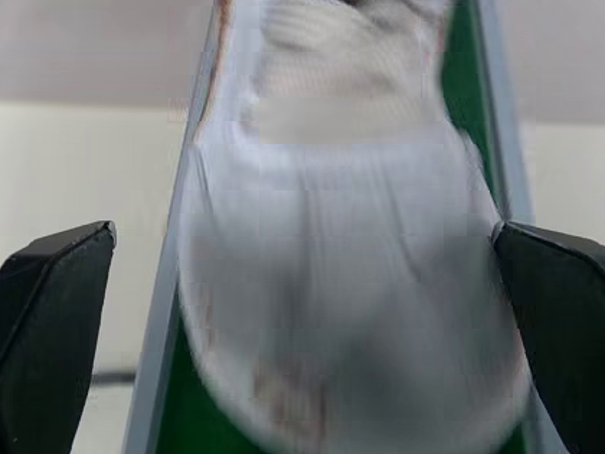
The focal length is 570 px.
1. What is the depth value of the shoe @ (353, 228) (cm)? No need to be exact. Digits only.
10
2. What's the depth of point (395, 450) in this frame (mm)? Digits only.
97
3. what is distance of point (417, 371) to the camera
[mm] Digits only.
99
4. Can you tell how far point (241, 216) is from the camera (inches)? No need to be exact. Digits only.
4
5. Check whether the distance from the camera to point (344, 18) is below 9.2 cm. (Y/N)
N
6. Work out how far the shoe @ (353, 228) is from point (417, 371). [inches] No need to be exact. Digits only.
1
